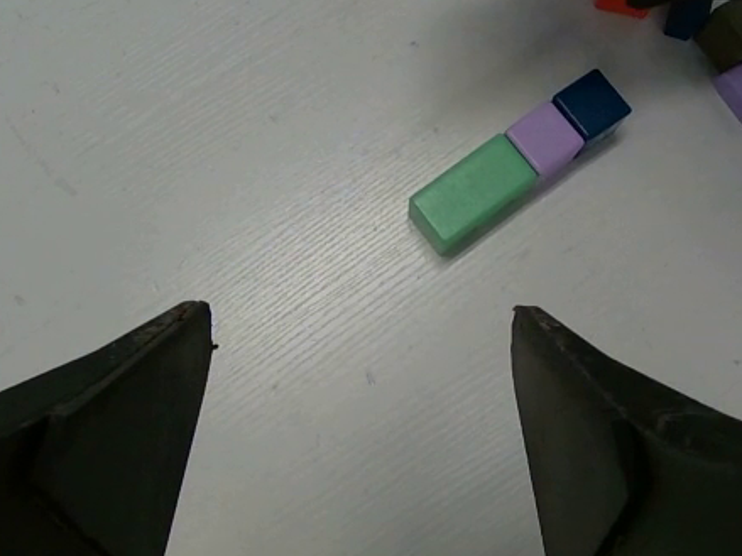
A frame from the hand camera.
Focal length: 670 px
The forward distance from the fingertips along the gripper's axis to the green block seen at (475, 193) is 0.146 m.
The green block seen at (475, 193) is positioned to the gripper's right.
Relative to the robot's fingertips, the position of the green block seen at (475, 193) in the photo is higher.
